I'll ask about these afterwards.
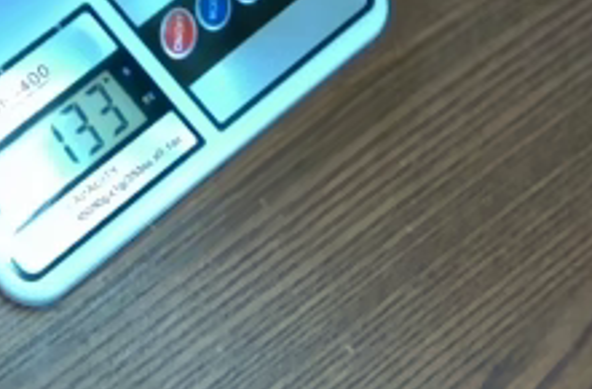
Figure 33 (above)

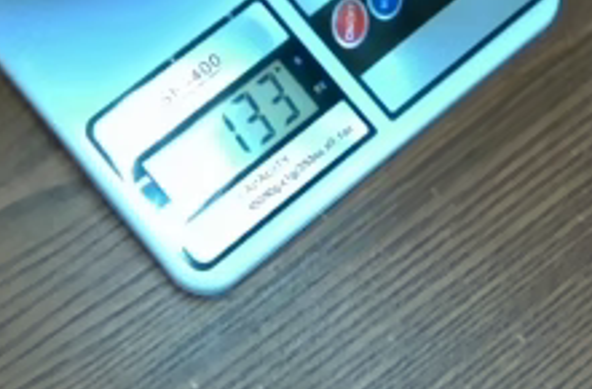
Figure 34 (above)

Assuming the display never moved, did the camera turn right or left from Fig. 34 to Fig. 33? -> right
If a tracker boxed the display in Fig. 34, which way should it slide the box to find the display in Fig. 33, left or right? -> left
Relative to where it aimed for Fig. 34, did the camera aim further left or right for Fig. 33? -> right
